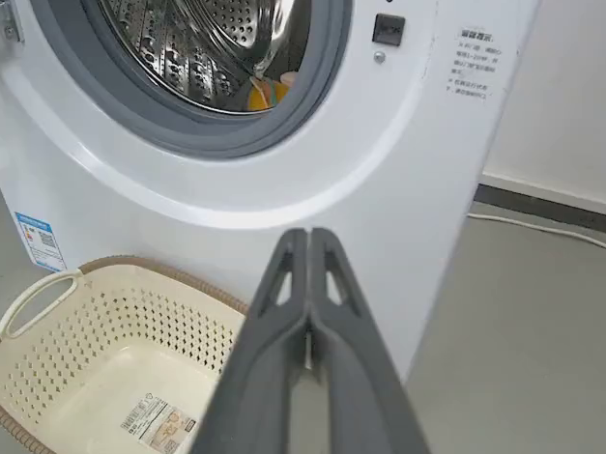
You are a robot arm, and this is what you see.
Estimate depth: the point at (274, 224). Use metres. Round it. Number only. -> 0.50
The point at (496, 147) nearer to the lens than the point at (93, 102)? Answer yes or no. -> no
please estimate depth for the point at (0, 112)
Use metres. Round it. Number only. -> 0.57
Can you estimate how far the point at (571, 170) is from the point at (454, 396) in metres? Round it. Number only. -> 0.50
